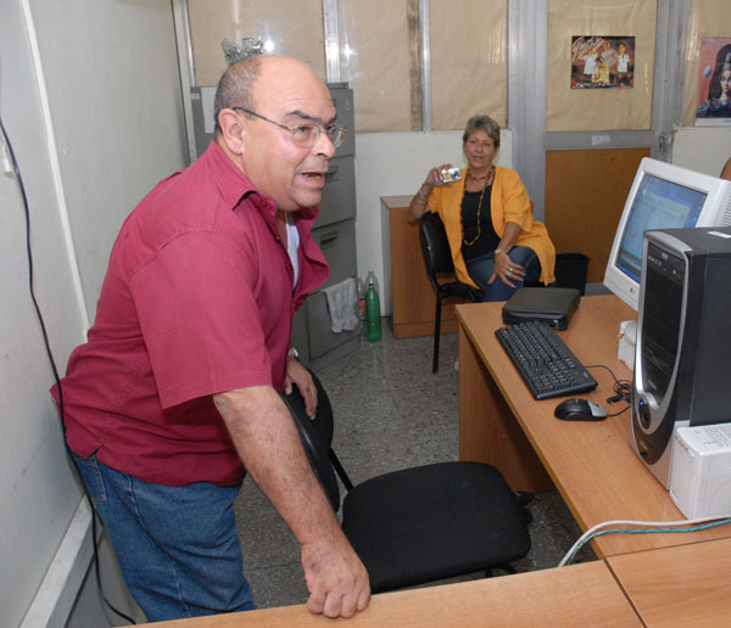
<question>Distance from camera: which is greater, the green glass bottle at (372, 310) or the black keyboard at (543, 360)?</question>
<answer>green glass bottle</answer>
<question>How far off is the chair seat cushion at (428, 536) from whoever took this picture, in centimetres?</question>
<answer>245.3</answer>
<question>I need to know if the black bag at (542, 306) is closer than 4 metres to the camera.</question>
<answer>yes</answer>
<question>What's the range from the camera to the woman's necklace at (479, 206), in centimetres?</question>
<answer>440.7</answer>
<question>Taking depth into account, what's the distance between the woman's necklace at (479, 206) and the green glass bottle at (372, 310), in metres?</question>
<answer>0.835</answer>
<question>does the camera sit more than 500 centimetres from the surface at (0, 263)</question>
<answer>no</answer>
